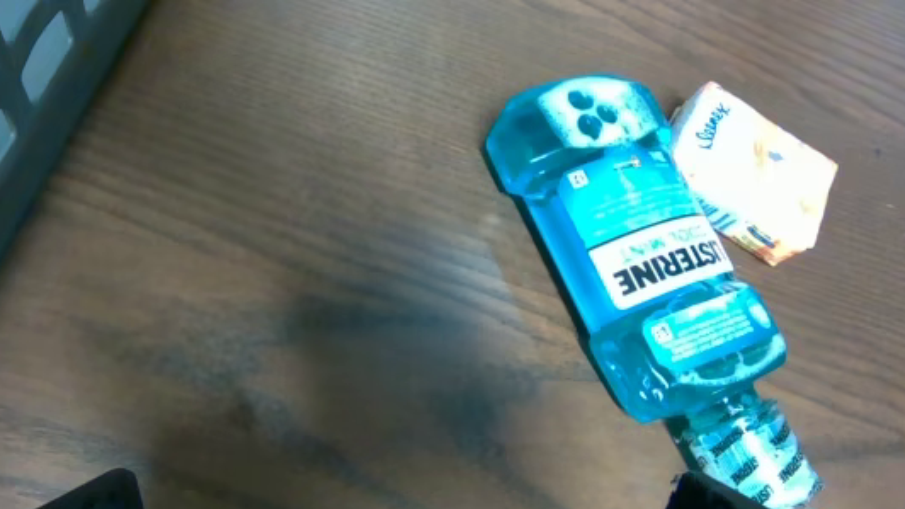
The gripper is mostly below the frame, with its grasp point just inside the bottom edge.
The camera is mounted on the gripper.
<question>Does the hand's line of travel pass the blue Listerine bottle at pixel column 635, row 271 at a distance of 5 cm or less?</question>
<answer>no</answer>
<question>Determine the displacement, expressed in the gripper frame, that brings the fingertips to the small orange-and-white packet at pixel column 752, row 171. [cm]</question>
<answer>15.4 to the right; 2.1 up; 17.0 forward</answer>
<question>how far away is the blue Listerine bottle at pixel column 635, row 271 from the camera in this shot
[cm] Leave out the unit.</question>
<answer>19.6</answer>
